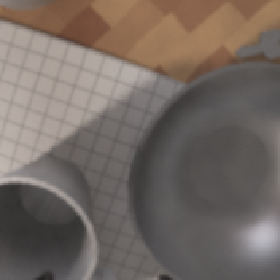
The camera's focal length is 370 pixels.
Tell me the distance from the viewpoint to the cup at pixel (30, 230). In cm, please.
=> 26.7 centimetres
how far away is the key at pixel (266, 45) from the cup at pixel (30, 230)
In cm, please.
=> 22.5 centimetres
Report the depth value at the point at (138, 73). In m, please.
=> 0.266 metres
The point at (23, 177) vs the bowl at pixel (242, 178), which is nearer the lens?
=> the point at (23, 177)
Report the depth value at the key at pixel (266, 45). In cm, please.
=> 26.4 centimetres
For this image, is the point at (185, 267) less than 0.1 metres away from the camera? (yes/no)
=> no
